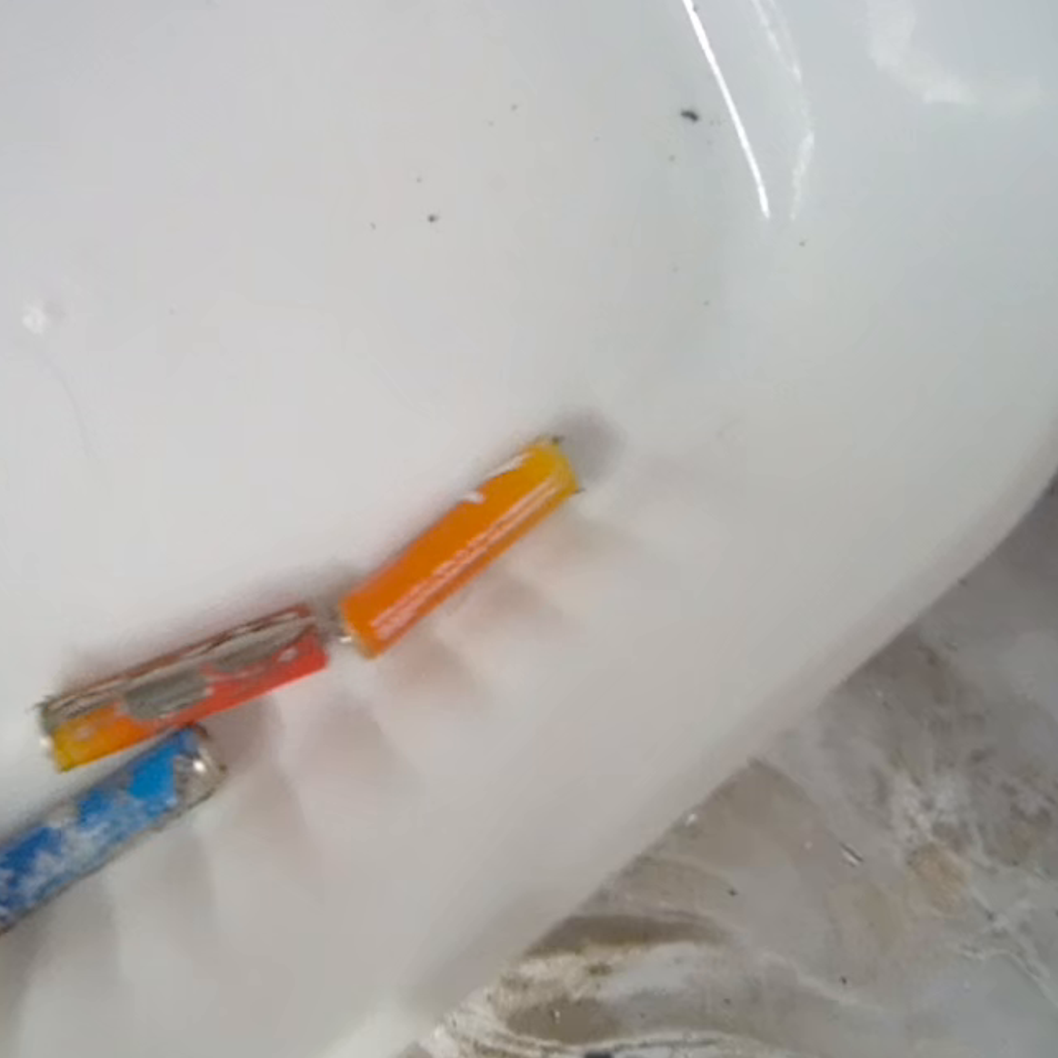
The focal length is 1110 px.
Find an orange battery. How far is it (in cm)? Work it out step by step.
Location: (523, 493)
Endpoints: (346, 638), (566, 456)
Apparent size = √((566 − 346)² + (638 − 456)²) = 286 px
Physical size ≈ 4.6 cm
Depth = focal length × physical size ÷ apparent size = 1110 × 4.6 ÷ 286 = 17.9 cm
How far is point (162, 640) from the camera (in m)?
0.182
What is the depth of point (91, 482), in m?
0.179
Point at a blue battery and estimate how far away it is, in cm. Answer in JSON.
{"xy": [7, 885], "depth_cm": 17.8}
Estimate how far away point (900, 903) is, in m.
0.198
